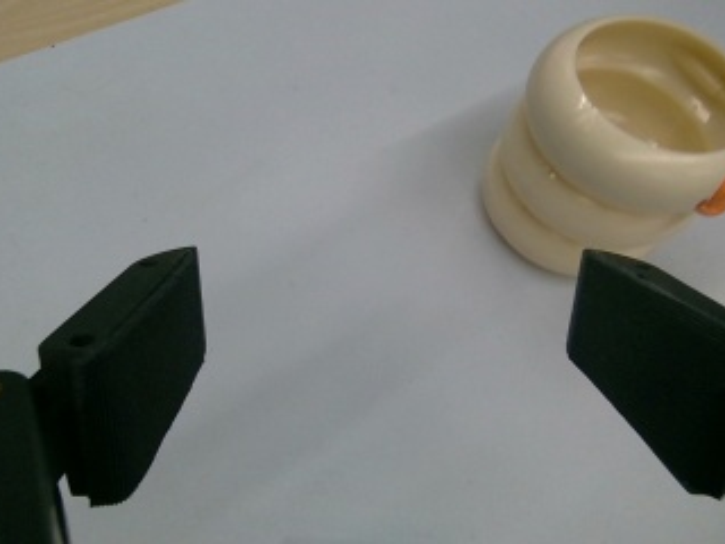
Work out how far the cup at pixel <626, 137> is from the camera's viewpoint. The camera is separated from the cup at pixel <626, 137> by 20.1 centimetres.
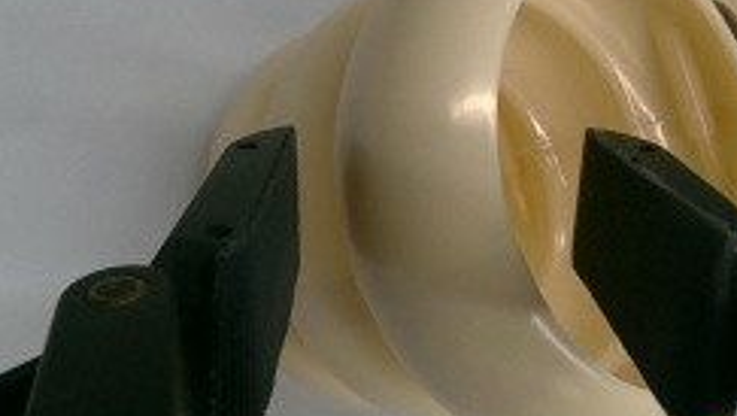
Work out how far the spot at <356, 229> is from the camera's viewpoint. The camera is separated from the spot at <356, 229> by 9.1 centimetres.
